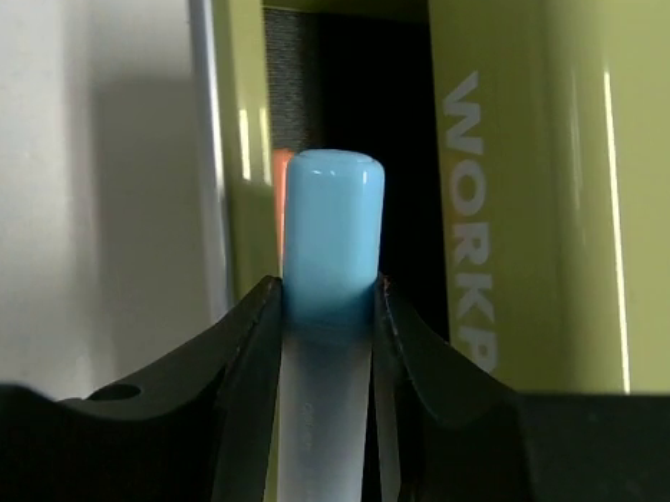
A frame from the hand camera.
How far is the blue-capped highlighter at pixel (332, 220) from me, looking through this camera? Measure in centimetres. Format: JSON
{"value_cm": 12.8}
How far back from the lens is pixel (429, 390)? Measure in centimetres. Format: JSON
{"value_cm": 7.7}
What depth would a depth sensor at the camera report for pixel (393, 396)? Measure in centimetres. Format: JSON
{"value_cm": 8.4}
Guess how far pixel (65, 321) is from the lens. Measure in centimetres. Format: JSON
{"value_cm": 26.8}
